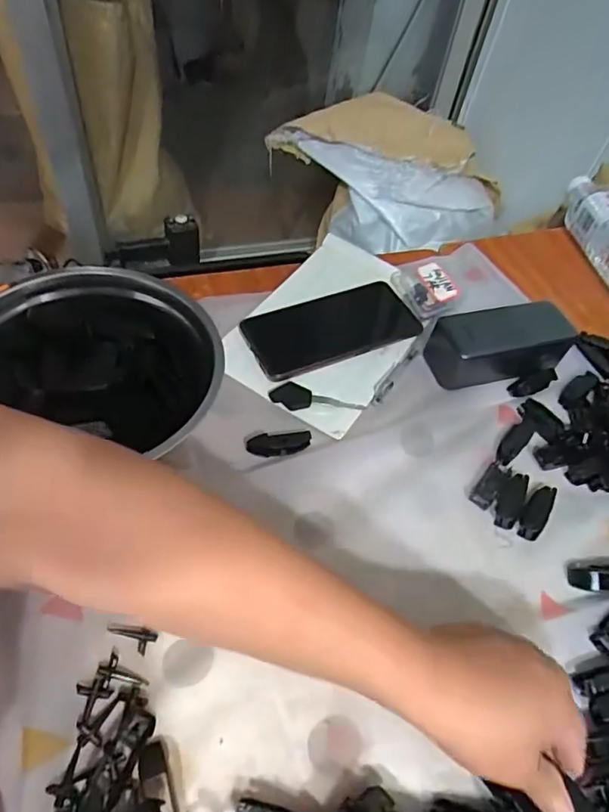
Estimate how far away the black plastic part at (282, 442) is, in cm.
43.7
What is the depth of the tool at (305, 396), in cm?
46.5
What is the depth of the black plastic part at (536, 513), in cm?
42.9
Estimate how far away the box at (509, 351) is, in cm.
51.0
